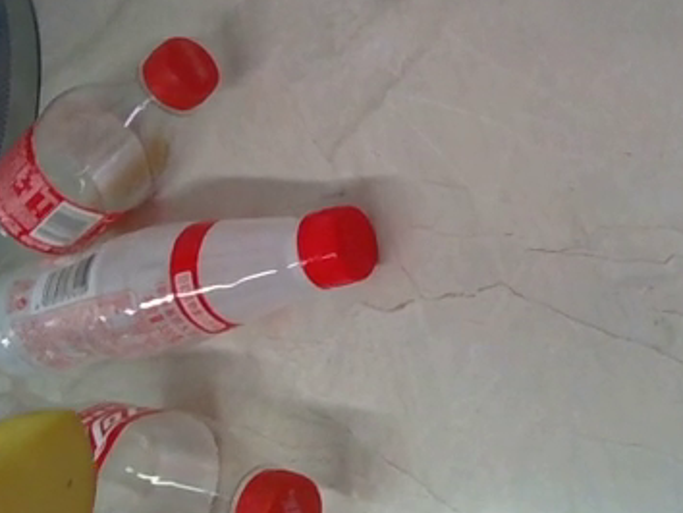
The remaining forward travel before the fingers are even with the bottle at pixel (164, 286) is 7.1 in.
The gap from the gripper tips to the label at pixel (31, 209) is around 12.6 in.
The arm's lateral step to align the jaws with the bottle at pixel (164, 286) is 4.4 in left.
